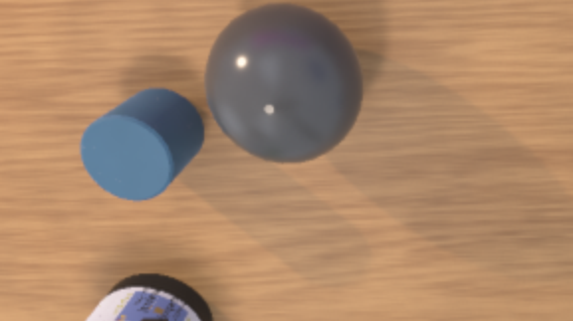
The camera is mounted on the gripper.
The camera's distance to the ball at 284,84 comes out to two hundred twenty-three millimetres.
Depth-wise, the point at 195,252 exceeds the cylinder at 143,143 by seventy-four millimetres.
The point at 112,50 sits three hundred two millimetres from the camera.
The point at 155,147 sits two hundred sixty-five millimetres from the camera.
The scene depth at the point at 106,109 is three hundred fifteen millimetres.
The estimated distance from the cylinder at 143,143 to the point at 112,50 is sixty-two millimetres.
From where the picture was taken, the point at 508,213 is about two hundred ninety-two millimetres away.
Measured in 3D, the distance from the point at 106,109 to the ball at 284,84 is one hundred twenty-eight millimetres.
